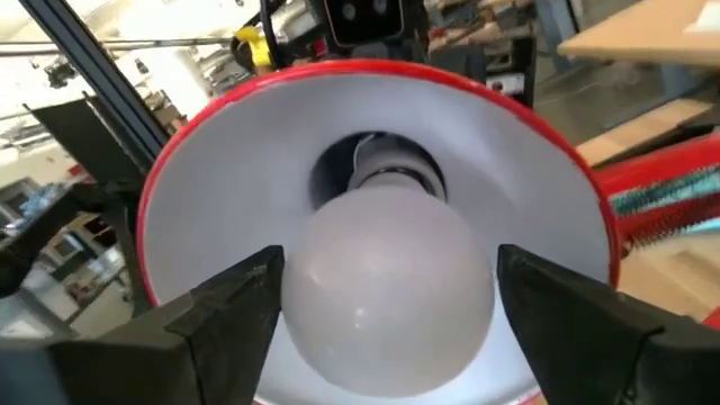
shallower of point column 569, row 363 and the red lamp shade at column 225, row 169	Point column 569, row 363.
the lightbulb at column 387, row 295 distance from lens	87 millimeters.
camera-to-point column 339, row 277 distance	89 millimeters.
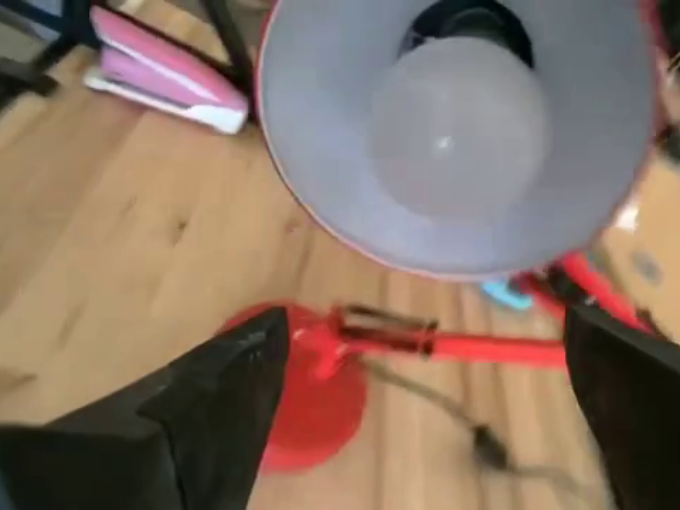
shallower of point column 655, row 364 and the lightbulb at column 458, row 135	Point column 655, row 364.
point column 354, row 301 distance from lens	523 millimeters.
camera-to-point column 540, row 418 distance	533 millimeters.
